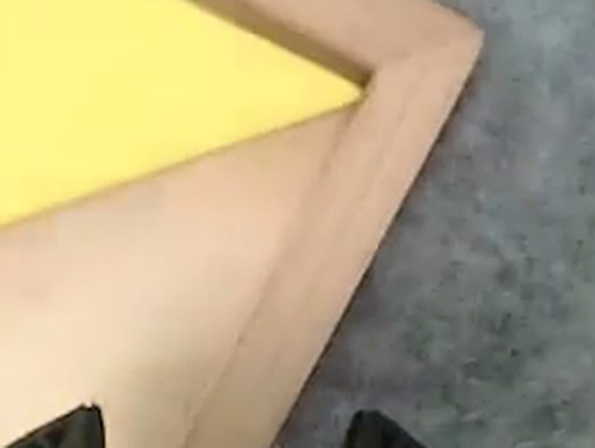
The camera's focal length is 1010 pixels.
What depth would a depth sensor at the camera report for the spot at pixel column 133, row 34? Answer in a sentence.
The distance from the camera to the spot at pixel column 133, row 34 is 14.7 centimetres.
What depth would a depth sensor at the camera report for the spot at pixel column 381, row 178? Answer in a sentence.
The distance from the camera to the spot at pixel column 381, row 178 is 15.2 centimetres.
What depth would a depth sensor at the camera report for the spot at pixel column 43, row 240? Answer in a sentence.
The distance from the camera to the spot at pixel column 43, row 240 is 15.0 centimetres.
What depth would a depth sensor at the camera report for the spot at pixel column 439, row 238? Answer in a sentence.
The distance from the camera to the spot at pixel column 439, row 238 is 15.5 centimetres.
